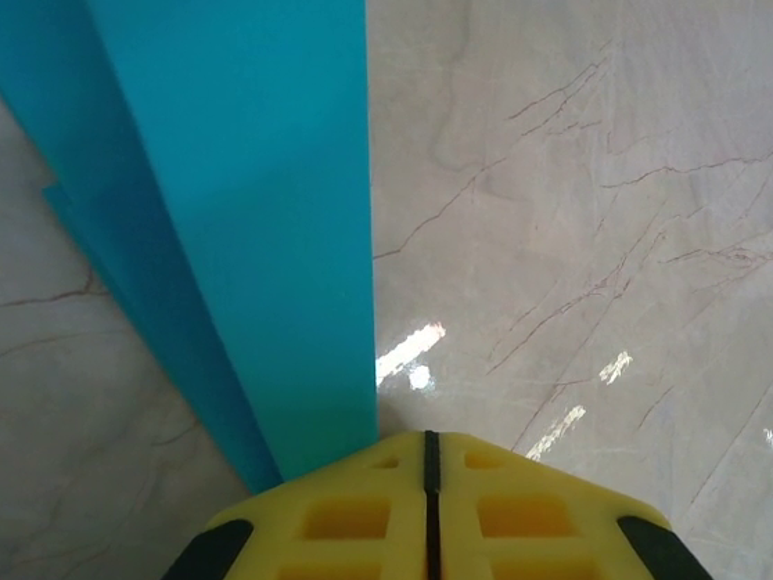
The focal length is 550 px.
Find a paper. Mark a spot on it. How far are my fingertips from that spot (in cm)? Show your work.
Where the fingertips would meet: at (431, 462), depth ~ 9.3 cm
Paper: at (255, 172), depth ~ 6.8 cm
Forward = object depth - fingertip depth = 6.8 - 9.3 = -2.5 cm
Right of the fingertips ~ -2.2 cm
Down from the fingertips ~ -4.6 cm
Straight-line distance = sqrt(forward**2 + right**2 + down**2) = sqrt((-2.5)**2 + (-2.2)**2 + (-4.6)**2) = 5.7 cm
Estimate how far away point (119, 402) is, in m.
0.067
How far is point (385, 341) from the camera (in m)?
0.090
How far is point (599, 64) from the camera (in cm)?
12.1
